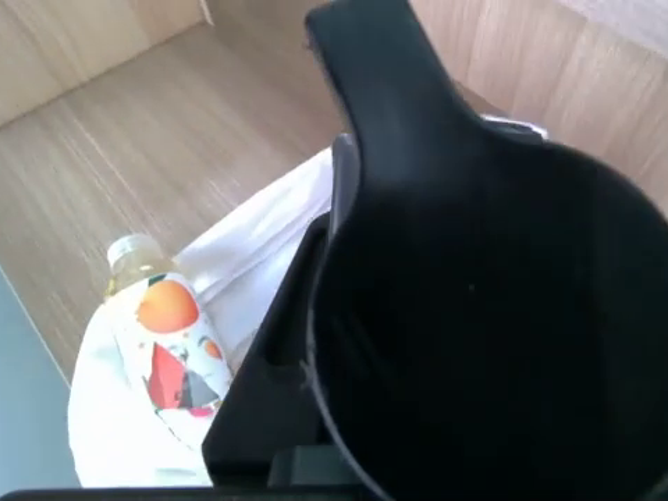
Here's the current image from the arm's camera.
Question: Is pixel 185,110 further back in the scene than the bag located at 252,267?
Answer: yes

Question: How far does pixel 263,235 lie from the point of view of this shot? Roughly is fine.
Answer: About 38 centimetres from the camera.

Question: What depth does the camera see pixel 231,196 at? Roughly is fine.
Answer: Roughly 45 centimetres from the viewpoint.

